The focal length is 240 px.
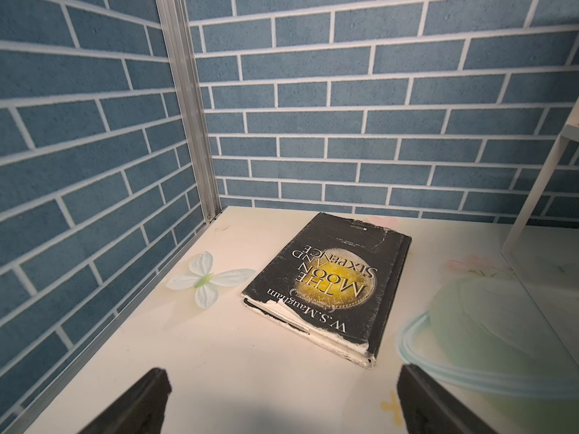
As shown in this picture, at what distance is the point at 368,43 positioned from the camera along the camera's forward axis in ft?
1.28

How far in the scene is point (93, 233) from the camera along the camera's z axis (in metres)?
0.31

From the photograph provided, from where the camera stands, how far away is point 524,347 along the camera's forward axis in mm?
237

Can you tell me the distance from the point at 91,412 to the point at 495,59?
60.9 centimetres

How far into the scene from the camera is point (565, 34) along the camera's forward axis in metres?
0.34

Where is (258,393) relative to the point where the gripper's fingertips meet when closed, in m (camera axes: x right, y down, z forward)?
(-0.025, 0.088, 0.111)

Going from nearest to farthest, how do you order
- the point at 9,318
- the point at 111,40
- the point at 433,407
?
the point at 433,407 < the point at 9,318 < the point at 111,40

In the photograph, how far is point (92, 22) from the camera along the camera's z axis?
0.30 metres

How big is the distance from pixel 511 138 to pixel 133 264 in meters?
0.62

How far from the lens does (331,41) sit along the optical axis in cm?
39.5

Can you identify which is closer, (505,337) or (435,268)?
(505,337)

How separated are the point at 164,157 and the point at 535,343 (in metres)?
0.54

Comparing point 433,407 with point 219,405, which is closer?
point 433,407

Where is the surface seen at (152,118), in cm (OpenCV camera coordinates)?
(-22.0, -14.6, 39.5)

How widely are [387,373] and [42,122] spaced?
1.358 ft

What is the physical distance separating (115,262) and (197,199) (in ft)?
0.68

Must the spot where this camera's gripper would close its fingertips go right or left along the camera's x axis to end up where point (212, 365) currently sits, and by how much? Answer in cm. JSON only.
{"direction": "left", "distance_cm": 7.2}

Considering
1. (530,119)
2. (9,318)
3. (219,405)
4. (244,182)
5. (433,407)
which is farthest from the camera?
(244,182)

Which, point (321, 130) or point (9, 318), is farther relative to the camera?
point (321, 130)

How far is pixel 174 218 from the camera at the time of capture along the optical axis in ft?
1.50

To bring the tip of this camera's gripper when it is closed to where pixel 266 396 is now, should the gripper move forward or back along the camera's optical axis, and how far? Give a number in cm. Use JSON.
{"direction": "forward", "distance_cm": 10.9}

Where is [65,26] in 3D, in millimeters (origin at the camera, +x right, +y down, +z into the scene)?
(-243, -193, 270)

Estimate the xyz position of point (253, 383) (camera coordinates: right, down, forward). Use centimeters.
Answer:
(-3.3, 14.0, 20.9)

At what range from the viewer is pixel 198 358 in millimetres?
231

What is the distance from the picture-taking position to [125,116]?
0.35 meters

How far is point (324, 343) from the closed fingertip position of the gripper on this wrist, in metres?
0.16

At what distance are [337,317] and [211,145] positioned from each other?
399 mm
